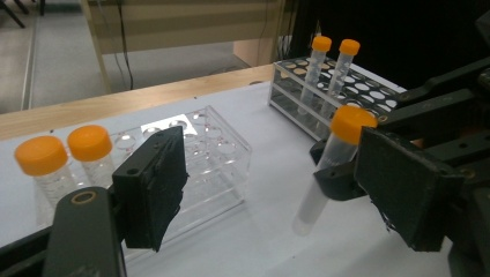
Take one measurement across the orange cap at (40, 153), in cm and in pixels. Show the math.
True size ≈ 2.1 cm
Opposite edges: (35, 137), (47, 174)
Size in the image = sqrt((47 - 35)^2 + (174 - 137)^2) = 39 px
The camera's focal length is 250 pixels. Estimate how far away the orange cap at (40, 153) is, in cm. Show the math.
Distance from the camera = focal length * true size / size in the image = 250 * 2.1 / 39 = 13.5 cm
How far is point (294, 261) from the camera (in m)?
0.217
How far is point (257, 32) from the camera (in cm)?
168.9
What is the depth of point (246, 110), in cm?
39.7
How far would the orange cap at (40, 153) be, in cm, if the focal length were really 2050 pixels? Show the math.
Distance from the camera = focal length * true size / size in the image = 2050 * 2.1 / 39 = 110.4 cm
